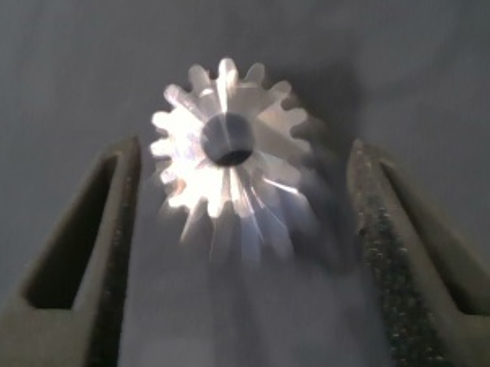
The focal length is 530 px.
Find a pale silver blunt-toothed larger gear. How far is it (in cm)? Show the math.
Location: (227, 151)
Opposite edges: (158, 162), (309, 155)
Apparent size = √((309 - 158)² + (162 - 155)²) = 151 px
Real size ≈ 4.8 cm
Distance = focal length · real size / apparent size = 530 · 4.8 / 151 = 16.8 cm
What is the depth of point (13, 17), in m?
0.201
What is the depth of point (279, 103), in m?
0.168
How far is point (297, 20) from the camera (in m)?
0.190
